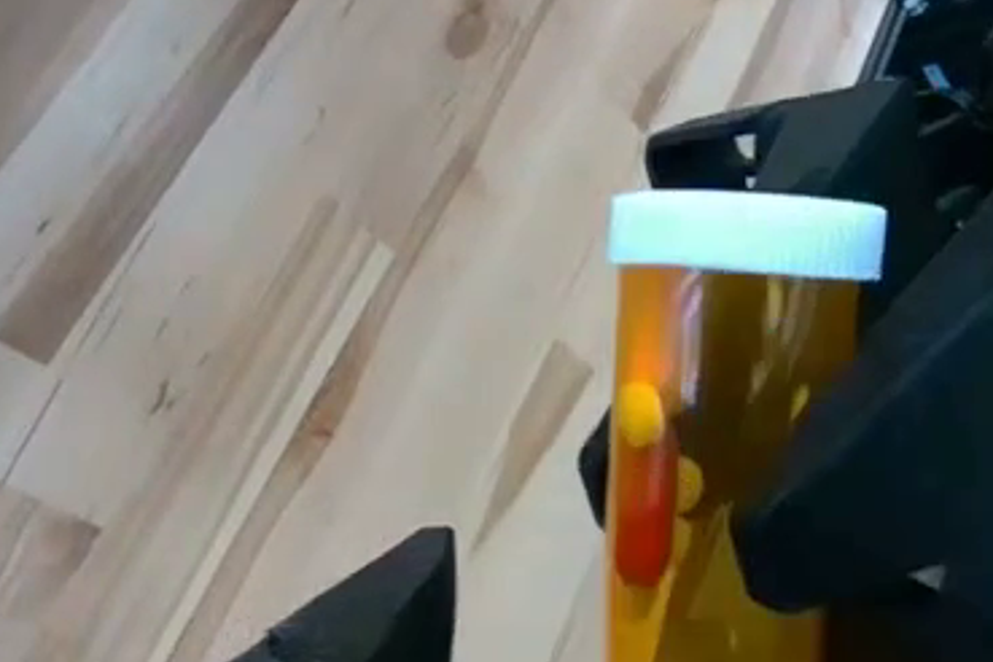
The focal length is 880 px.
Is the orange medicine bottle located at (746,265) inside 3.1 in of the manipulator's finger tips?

yes

